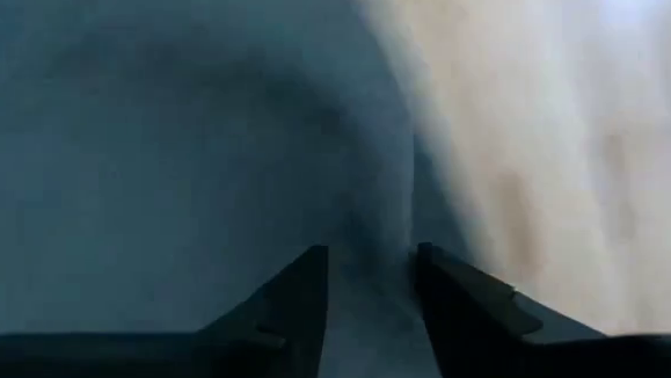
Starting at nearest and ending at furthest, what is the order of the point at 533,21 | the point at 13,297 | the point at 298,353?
1. the point at 298,353
2. the point at 13,297
3. the point at 533,21

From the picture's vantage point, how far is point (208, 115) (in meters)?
0.123

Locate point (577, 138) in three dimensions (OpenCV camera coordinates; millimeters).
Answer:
(93, -19, 142)

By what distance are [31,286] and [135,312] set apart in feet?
0.097

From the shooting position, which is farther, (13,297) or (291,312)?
(13,297)

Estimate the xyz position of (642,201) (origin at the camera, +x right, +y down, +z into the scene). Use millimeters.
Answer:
(120, 5, 143)

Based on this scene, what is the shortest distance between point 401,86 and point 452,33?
0.098ft

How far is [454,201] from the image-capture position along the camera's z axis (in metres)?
0.131

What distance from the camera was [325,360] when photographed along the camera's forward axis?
4.66 inches

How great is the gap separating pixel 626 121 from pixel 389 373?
0.439 ft

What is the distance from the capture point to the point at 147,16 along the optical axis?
0.122m

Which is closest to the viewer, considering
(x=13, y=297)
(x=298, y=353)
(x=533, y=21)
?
(x=298, y=353)

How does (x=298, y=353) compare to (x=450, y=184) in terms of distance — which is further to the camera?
(x=450, y=184)

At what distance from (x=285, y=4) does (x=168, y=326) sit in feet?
0.366

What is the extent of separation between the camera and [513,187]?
135mm

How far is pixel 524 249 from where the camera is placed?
133 millimetres

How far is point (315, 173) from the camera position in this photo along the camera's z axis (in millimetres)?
126

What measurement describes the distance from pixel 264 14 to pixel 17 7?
7.3 centimetres

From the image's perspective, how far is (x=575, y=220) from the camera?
0.450 ft

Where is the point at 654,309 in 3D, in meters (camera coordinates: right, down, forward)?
(0.121, 0.046, 0.138)

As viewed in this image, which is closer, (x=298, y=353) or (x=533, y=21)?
(x=298, y=353)

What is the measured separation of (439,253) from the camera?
0.314 feet

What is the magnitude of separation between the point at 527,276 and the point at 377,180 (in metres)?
0.065
